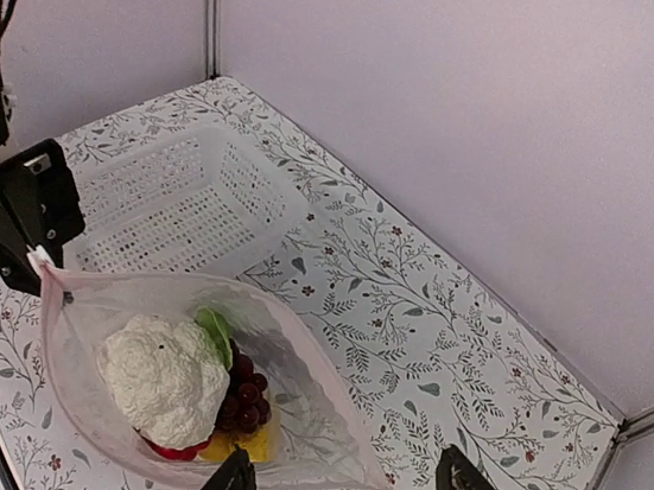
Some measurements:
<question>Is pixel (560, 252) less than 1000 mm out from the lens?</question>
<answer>yes</answer>
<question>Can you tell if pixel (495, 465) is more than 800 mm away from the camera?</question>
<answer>no</answer>
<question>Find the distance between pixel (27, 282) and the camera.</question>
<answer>191 mm</answer>
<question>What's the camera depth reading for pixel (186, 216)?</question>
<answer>624 mm</answer>
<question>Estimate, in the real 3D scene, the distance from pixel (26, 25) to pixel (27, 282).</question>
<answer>708 mm</answer>
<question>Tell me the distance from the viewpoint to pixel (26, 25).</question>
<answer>556 mm</answer>
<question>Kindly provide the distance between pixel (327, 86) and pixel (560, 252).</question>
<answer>491 mm</answer>
